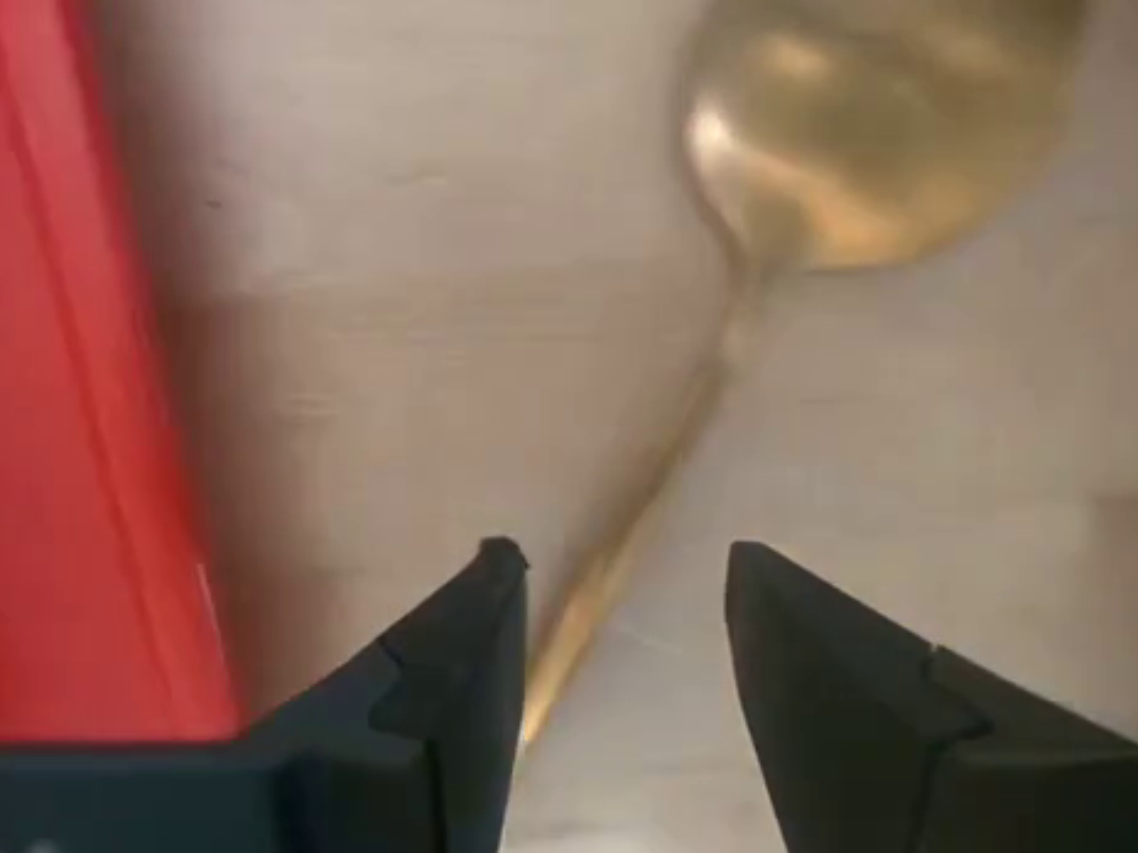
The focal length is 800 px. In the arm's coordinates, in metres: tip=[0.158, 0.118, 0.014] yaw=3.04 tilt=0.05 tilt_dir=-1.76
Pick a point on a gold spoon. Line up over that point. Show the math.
Gold spoon: at (876, 113)
Where the gripper would land: (621, 472)
Error right in the picture ≈ 0.040 m
Error up in the picture ≈ 0.061 m
Picture right, in the arm's axes = (cos(yaw), sin(yaw)) = (cos(3.04), sin(3.04)) = (-0.995, 0.101)
Picture up, in the arm's axes = (-sin(yaw), cos(yaw)) = (-0.101, -0.995)
Move = error right · picture right + error up · picture up = 0.040 · (-0.995, 0.101) + 0.061 · (-0.101, -0.995) = (-0.046, -0.057) m
Target = tip + move = (0.158, 0.118) + (-0.046, -0.057) = (0.112, 0.061) m
Length of the move = √((-0.046)² + (-0.057)²) = 0.073 m
Lined up before moving (within 0.02 m)? 0.073 ≥ 0.02, so no
